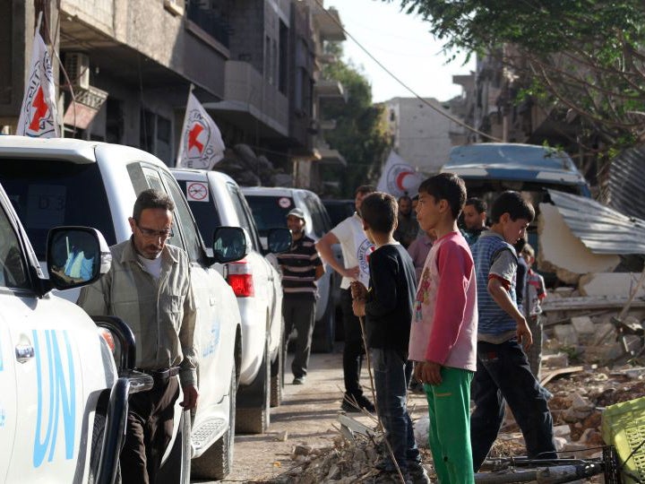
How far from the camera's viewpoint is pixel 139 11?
66.9 ft

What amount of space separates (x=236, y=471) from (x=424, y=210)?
9.90ft

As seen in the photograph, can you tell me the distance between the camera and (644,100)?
14.2m

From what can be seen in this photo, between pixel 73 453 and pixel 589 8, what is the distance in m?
11.7

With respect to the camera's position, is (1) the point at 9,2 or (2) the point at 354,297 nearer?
(2) the point at 354,297

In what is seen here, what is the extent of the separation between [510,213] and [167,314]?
249cm

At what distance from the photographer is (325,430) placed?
9.94 metres

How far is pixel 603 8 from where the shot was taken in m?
14.4

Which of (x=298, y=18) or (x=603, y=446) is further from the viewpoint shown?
(x=298, y=18)

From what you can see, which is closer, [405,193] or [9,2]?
[9,2]

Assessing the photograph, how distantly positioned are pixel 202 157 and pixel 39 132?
626cm

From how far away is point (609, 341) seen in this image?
14.8 meters

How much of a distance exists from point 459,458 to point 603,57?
11.1m

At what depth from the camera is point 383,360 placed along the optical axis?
664 centimetres

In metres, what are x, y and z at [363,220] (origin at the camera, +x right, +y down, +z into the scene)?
(0.23, -0.12, 7.05)

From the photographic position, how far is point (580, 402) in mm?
9141

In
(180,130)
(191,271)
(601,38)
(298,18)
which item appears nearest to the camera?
(191,271)

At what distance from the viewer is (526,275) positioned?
8461 mm

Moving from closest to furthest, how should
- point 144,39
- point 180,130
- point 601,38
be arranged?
point 601,38 < point 144,39 < point 180,130

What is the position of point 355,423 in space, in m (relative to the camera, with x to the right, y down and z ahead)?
(0.19, 1.08, 7.46)

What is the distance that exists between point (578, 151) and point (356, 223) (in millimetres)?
28288

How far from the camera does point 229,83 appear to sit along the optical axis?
31641 millimetres

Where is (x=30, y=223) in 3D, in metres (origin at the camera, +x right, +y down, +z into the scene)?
(-1.27, -0.08, 5.48)
